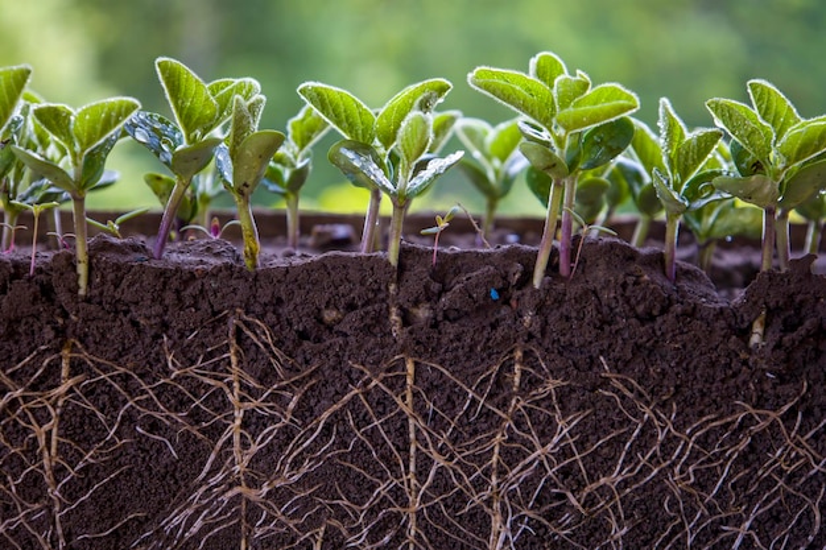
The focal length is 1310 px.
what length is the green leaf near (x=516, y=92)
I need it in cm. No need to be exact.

3 cm.

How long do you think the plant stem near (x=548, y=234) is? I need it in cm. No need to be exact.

3 cm.

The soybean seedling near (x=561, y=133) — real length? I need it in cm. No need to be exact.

7 cm.

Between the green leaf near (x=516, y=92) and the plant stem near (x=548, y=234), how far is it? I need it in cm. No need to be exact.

5 cm.

